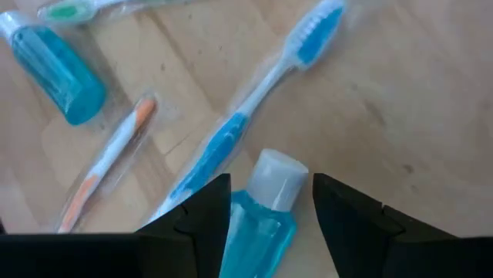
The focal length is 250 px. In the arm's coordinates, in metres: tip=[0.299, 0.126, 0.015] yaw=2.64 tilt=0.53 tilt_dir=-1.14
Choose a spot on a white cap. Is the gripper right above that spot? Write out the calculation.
White cap: pixel (269, 201)
Where the gripper would land: (272, 182)
Gap right in the image ≈ -0.001 m
Gap up in the image ≈ -0.010 m
Image right, in the arm's axes = (cos(yaw), sin(yaw)) = (cos(2.64), sin(2.64)) = (-0.877, 0.481)
Image up, in the arm's axes = (-sin(yaw), cos(yaw)) = (-0.481, -0.877)
Move = gap right × image right + gap up × image up = -0.001 × (-0.877, 0.481) + (-0.010) × (-0.481, -0.877) = (0.006, 0.008) m
New position = tip + move = (0.299, 0.126) + (0.006, 0.008) = (0.305, 0.134) m
Length of the move = √(0.006² + 0.008²) = 0.010 m
Lined up (within 0.02 m)? 0.010 < 0.02, so yes
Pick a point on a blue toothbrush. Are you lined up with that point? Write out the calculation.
Blue toothbrush: pixel (246, 116)
Where the gripper would land: (272, 182)
Gap right in the image ≈ -0.017 m
Gap up in the image ≈ 0.029 m
Image right, in the arm's axes = (cos(yaw), sin(yaw)) = (cos(2.64), sin(2.64)) = (-0.877, 0.481)
Image up, in the arm's axes = (-sin(yaw), cos(yaw)) = (-0.481, -0.877)
Move = gap right × image right + gap up × image up = -0.017 × (-0.877, 0.481) + 0.029 × (-0.481, -0.877) = (0.001, -0.034) m
New position = tip + move = (0.299, 0.126) + (0.001, -0.034) = (0.300, 0.092) m
Length of the move = √(0.001² + (-0.034)²) = 0.034 m
Lined up (within 0.02 m)? 0.034 ≥ 0.02, so no
